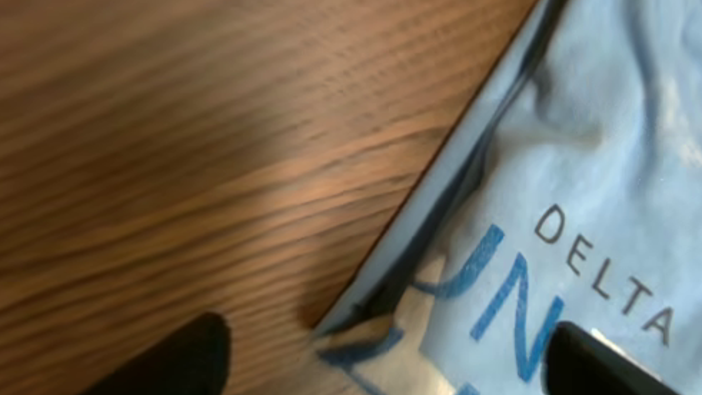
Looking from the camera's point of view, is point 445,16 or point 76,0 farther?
point 445,16

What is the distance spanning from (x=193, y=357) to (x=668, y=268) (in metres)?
0.206

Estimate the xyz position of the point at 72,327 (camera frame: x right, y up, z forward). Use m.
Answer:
(-0.091, -0.042, 0.162)

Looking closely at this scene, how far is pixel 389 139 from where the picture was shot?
0.588 ft

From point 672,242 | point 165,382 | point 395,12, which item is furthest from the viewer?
point 672,242

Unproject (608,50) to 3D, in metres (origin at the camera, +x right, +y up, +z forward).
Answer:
(0.110, 0.062, 0.186)

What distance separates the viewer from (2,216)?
155 millimetres

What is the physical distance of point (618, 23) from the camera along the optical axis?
0.613 feet

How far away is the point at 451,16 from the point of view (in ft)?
0.589

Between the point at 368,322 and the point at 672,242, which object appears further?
the point at 672,242

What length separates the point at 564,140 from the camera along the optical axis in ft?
0.586

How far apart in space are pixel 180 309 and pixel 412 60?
124 millimetres

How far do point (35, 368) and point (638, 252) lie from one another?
23.2 cm

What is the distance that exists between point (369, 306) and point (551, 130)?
0.101m

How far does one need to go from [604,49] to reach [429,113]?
3.22 inches

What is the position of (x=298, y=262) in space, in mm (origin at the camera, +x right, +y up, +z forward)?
(-19, -24, 176)

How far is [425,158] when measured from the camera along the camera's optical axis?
18.3 cm

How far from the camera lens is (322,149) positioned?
0.174 m

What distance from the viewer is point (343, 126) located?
6.89 inches

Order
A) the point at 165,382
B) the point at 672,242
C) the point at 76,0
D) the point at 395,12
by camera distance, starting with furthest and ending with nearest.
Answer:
the point at 672,242 > the point at 395,12 > the point at 76,0 > the point at 165,382

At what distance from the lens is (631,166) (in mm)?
190

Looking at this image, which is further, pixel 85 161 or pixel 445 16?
pixel 445 16

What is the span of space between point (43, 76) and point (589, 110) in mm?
198
